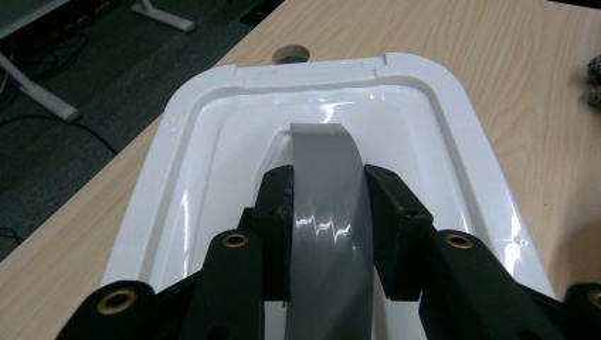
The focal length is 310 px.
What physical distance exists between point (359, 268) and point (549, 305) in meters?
0.04

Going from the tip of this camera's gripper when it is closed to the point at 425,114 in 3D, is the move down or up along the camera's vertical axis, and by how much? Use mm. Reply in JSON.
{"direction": "up", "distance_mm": 37}

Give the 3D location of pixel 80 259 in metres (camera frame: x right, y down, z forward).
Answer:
(-0.199, 0.081, 0.275)

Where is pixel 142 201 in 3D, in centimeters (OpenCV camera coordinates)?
(-7.9, 1.6, 15.3)

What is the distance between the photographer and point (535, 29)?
0.39m

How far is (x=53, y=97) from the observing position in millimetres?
1428

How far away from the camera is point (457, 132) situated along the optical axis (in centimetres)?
13.9

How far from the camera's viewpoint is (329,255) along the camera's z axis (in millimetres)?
83

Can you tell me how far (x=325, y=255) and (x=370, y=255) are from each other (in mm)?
13

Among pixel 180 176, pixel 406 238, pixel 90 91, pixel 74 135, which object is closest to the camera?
pixel 406 238

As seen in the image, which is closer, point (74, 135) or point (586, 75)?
point (586, 75)

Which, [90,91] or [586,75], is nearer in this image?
[586,75]

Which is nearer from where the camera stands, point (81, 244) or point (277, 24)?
point (81, 244)

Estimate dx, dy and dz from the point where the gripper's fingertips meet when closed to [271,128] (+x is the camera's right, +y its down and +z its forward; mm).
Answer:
(-27, -32, 67)

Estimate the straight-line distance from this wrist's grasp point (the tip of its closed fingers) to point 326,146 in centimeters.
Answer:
1.8

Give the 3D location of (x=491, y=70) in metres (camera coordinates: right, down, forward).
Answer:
(0.222, -0.116, 0.355)

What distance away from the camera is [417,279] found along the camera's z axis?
7.5cm

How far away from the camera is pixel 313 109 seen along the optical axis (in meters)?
0.18

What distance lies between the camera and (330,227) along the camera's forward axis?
0.09m

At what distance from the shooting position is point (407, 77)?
6.74 inches

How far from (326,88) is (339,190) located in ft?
0.34

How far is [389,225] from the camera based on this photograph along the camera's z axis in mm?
77

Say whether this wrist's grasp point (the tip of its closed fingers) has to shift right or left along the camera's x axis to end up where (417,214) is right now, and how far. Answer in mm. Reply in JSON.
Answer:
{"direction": "right", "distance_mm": 18}

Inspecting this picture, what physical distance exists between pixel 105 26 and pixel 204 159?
7.043 feet

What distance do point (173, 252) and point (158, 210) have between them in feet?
0.07

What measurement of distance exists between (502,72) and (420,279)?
37.0 centimetres

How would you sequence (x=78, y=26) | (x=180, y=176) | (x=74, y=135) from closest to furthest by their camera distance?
(x=180, y=176) → (x=74, y=135) → (x=78, y=26)
